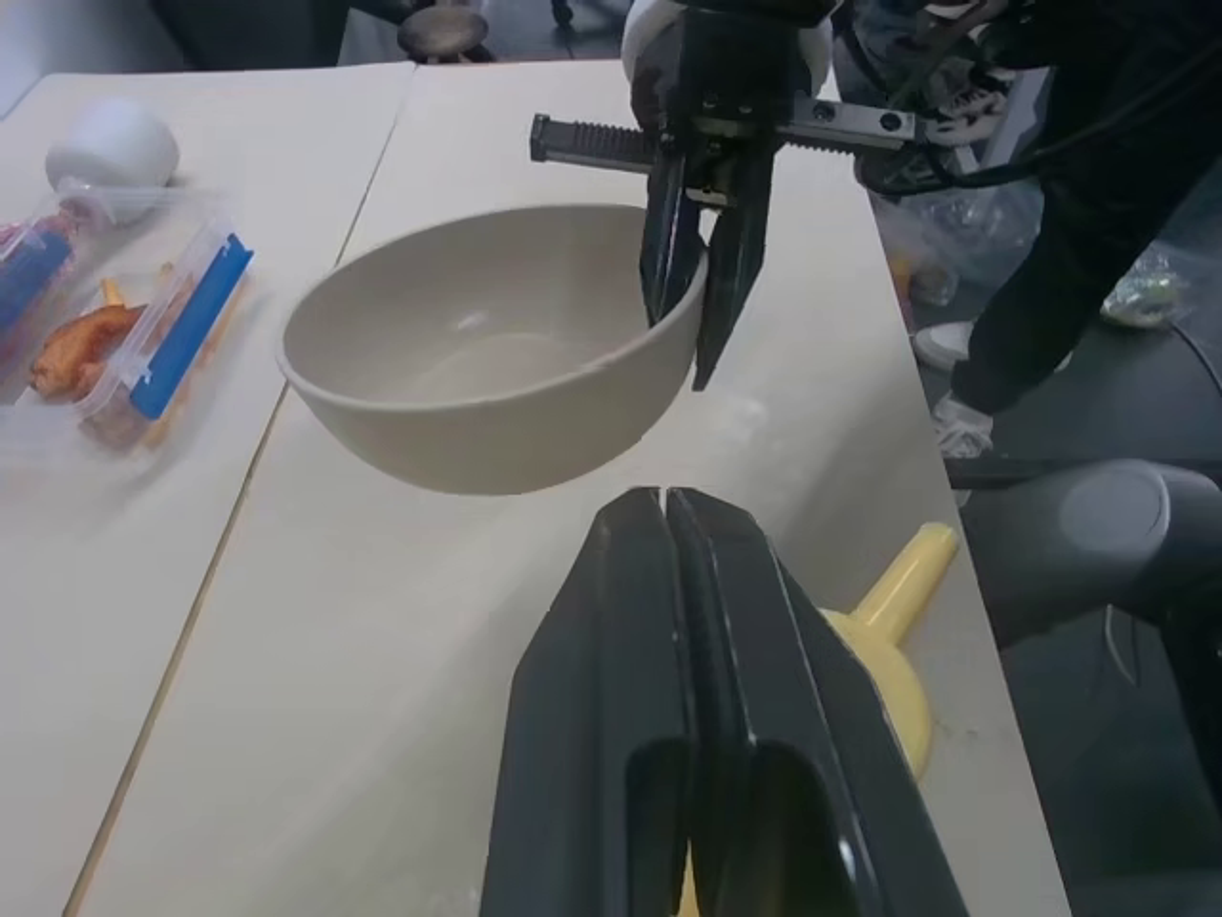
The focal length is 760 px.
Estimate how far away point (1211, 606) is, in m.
0.394
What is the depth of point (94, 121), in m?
0.533
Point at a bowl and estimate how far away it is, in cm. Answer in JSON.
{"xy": [482, 354], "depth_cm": 27.8}
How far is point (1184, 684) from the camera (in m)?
0.407
